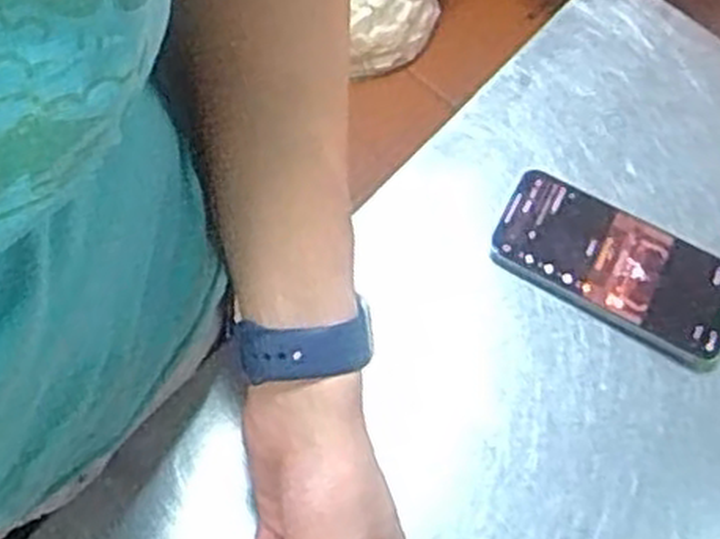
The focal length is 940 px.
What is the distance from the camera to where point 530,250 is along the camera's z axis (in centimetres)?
57.7

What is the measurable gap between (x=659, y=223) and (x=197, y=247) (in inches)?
12.90

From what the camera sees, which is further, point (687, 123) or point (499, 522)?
point (687, 123)

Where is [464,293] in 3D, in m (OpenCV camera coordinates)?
(0.062, 0.012, 0.574)

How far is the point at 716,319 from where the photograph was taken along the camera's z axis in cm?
57.9

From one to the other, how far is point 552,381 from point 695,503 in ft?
0.32

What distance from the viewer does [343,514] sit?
40.0cm

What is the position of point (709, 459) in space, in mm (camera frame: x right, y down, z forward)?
(196, 104, 564)

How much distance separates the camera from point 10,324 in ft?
0.99

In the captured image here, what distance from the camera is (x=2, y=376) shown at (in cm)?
31.0

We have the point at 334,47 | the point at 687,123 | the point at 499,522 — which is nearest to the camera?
the point at 334,47

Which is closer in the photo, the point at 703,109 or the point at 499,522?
the point at 499,522

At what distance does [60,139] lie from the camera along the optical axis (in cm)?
22.5

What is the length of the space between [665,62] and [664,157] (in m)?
0.08

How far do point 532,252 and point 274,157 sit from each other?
249 mm

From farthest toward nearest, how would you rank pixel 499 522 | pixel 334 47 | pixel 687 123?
pixel 687 123 → pixel 499 522 → pixel 334 47

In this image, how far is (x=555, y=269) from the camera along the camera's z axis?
57.4cm

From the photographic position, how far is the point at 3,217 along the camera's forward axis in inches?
9.04

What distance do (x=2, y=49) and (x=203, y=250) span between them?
8.30 inches

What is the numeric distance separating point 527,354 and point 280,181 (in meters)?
0.24

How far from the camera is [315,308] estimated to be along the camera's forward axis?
0.39 meters

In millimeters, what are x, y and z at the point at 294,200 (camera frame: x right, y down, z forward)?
(-27, -29, 379)
